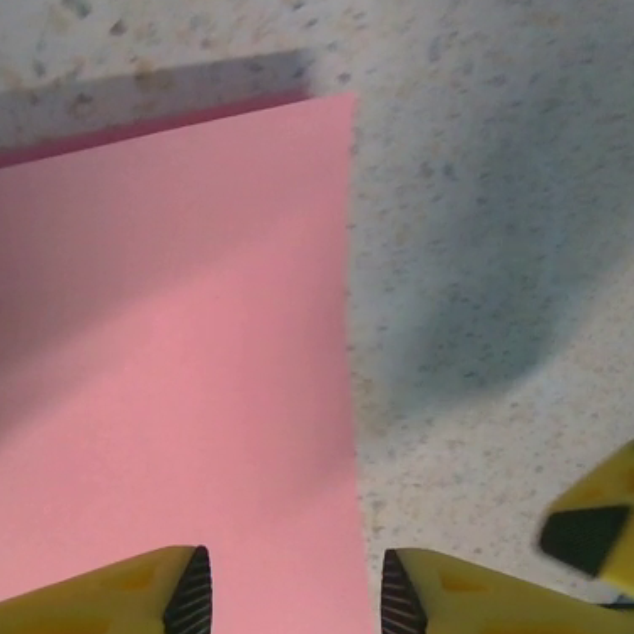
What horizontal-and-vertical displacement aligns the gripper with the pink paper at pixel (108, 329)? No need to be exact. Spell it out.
Four centimetres left / two centimetres up.
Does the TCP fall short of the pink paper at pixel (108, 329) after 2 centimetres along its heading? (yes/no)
Yes.
